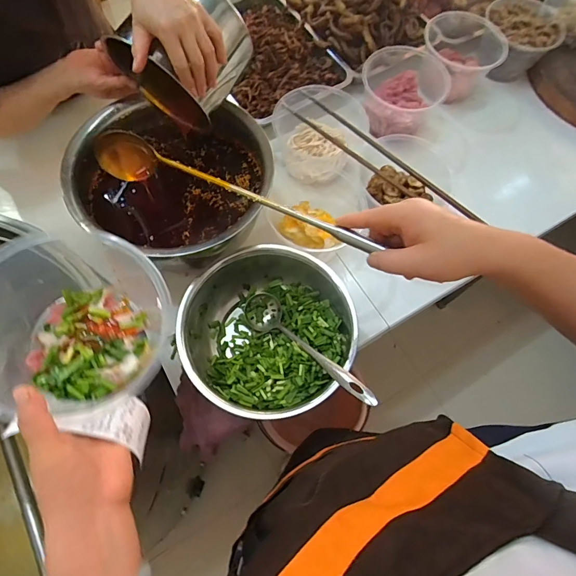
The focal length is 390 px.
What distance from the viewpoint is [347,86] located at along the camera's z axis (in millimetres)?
847

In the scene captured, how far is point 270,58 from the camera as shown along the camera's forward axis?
0.842 meters

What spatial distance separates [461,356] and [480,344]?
3.70 inches

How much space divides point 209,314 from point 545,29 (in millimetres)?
942

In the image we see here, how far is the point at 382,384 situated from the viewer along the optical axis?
1.557 m

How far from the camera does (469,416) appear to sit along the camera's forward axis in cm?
161.9

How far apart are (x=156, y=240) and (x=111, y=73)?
27.0cm

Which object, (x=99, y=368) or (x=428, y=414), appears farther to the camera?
(x=428, y=414)

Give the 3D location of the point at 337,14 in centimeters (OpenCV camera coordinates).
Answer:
(10.7, -59.5, 85.3)

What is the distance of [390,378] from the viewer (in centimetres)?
154.2

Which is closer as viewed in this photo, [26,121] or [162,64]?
[162,64]

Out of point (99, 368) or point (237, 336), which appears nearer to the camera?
point (99, 368)

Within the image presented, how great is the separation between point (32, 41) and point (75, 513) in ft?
2.280

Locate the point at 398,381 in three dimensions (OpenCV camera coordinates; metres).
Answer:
(0.436, 0.370, 1.549)

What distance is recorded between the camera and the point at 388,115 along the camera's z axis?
30.08 inches

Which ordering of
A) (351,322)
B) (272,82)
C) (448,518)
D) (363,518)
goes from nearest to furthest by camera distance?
(448,518)
(363,518)
(351,322)
(272,82)

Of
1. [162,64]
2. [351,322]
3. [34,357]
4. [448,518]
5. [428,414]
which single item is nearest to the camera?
[448,518]

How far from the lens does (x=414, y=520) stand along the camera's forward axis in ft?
0.809

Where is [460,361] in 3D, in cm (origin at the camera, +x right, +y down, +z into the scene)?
(64.2, 27.4, 146.2)

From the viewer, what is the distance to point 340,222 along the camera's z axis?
1.342ft

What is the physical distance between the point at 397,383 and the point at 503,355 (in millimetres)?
395

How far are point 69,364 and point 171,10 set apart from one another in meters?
0.410

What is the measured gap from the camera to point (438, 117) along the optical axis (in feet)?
2.731
